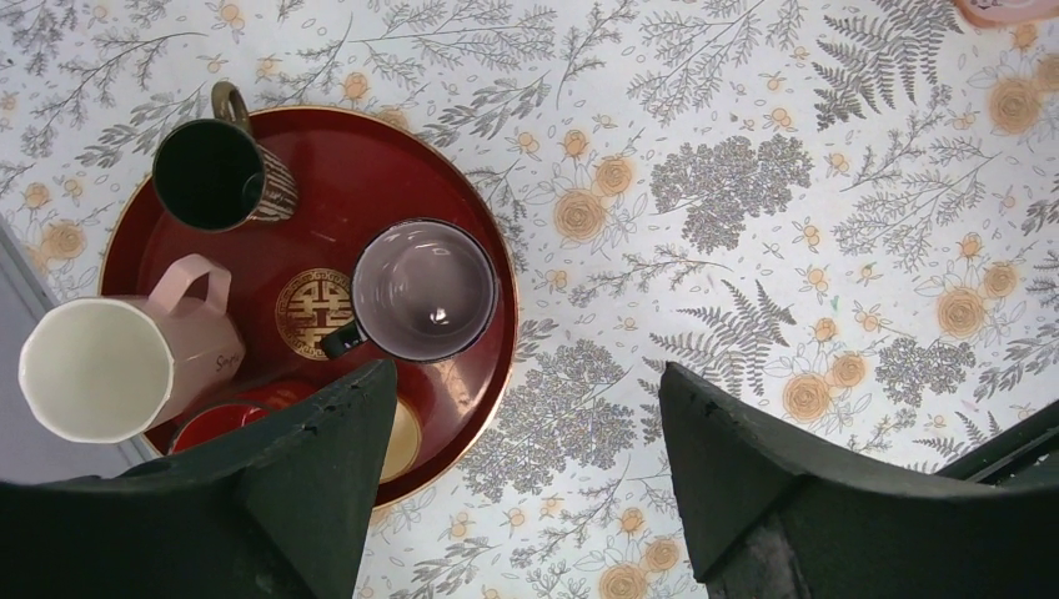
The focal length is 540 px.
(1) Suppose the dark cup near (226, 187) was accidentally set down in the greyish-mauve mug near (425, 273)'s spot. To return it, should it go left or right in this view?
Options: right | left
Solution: left
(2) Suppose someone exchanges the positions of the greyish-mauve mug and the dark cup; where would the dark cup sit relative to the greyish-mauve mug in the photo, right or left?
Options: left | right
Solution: right
